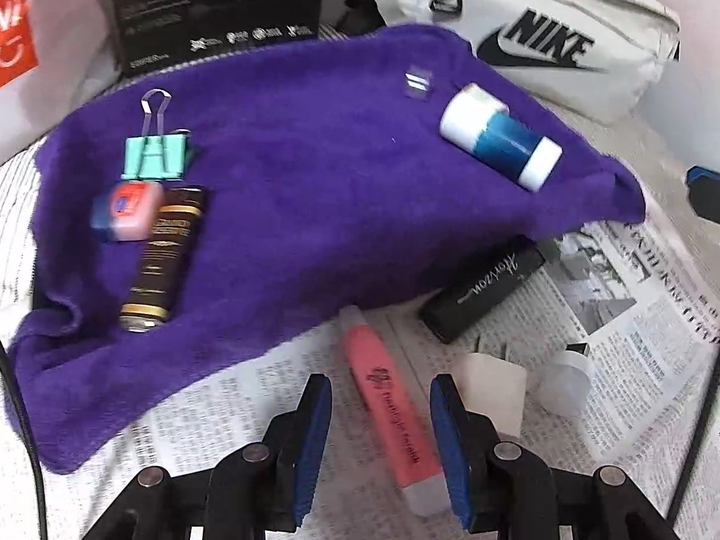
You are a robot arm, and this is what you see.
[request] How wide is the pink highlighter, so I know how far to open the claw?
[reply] 16 millimetres
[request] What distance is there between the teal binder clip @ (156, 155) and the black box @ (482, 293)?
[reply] 193 millimetres
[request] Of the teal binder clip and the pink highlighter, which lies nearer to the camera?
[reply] the pink highlighter
